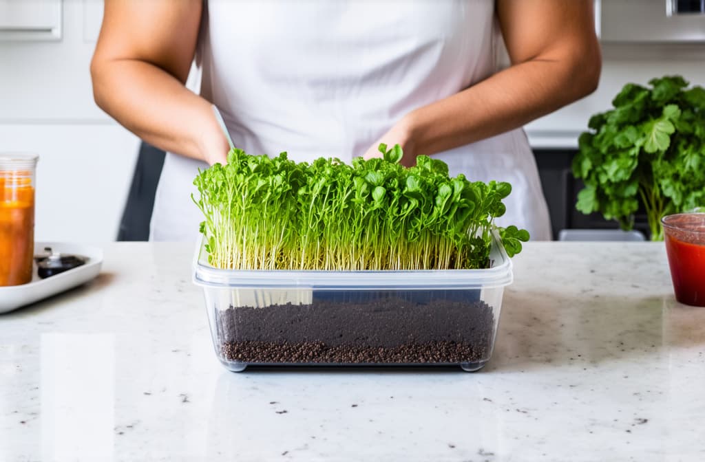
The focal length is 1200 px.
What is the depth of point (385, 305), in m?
1.00
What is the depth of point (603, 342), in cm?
111.1
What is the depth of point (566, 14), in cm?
155.8
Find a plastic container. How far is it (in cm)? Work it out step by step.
Position in the image: (354, 315)
Edges: (210, 315), (498, 313)
Size in pixels = √((498 - 210)² + (315 - 313)²) = 288 px
Real size ≈ 24.1 cm
Depth = focal length × real size / size in pixels = 1200 × 24.1 / 288 = 100.4 cm
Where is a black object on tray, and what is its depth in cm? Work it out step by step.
Position in the image: (56, 262)
Edges: (36, 265), (87, 259)
Size in pixels = √((87 - 36)² + (265 - 259)²) = 51 px
Real size ≈ 5.6 cm
Depth = focal length × real size / size in pixels = 1200 × 5.6 / 51 = 131.8 cm
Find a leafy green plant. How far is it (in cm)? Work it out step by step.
Position in the image: (348, 214)
Edges: (198, 206), (528, 234)
Size in pixels = √((528 - 198)² + (234 - 206)²) = 331 px
Real size ≈ 28.1 cm
Depth = focal length × real size / size in pixels = 1200 × 28.1 / 331 = 101.9 cm
